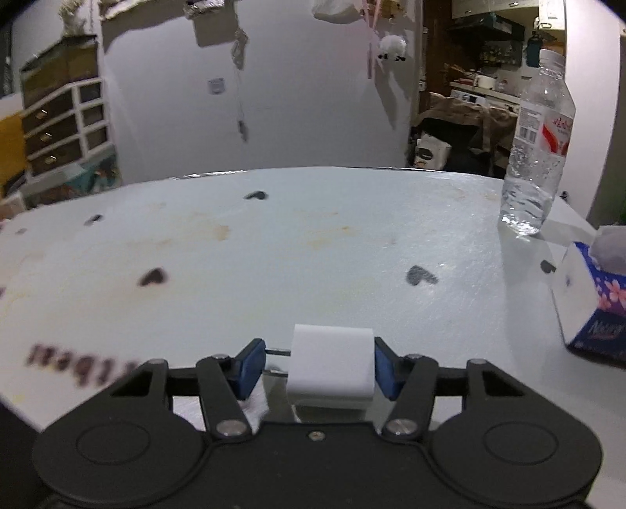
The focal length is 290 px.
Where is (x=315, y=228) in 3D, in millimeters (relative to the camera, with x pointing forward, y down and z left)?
(281, -42, 4)

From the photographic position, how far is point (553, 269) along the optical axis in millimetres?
230

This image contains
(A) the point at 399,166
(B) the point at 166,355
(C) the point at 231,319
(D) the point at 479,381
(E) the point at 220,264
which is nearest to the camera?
(D) the point at 479,381

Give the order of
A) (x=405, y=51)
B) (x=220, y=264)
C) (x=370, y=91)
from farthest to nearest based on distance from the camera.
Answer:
1. (x=370, y=91)
2. (x=405, y=51)
3. (x=220, y=264)

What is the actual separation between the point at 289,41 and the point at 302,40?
0.039 meters

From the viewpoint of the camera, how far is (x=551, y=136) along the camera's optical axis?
203mm

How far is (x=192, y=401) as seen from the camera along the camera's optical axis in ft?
0.466

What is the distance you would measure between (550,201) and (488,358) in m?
0.226

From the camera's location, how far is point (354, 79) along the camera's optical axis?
0.774 m

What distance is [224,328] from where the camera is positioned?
0.186 meters

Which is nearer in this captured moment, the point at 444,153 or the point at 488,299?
the point at 488,299

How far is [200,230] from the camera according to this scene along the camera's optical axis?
0.284 meters

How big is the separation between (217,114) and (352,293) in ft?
2.952

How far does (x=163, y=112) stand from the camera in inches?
31.60

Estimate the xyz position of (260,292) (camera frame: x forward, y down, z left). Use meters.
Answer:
(0.213, 0.016, 0.044)

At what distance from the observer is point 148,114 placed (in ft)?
2.617

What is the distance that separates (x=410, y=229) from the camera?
281mm

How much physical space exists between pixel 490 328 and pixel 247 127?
0.937m

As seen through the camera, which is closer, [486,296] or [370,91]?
[486,296]

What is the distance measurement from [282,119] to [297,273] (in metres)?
0.808

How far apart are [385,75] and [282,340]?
2.997 ft

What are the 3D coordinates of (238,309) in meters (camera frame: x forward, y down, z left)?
(0.200, 0.027, 0.058)

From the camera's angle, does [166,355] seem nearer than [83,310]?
Yes
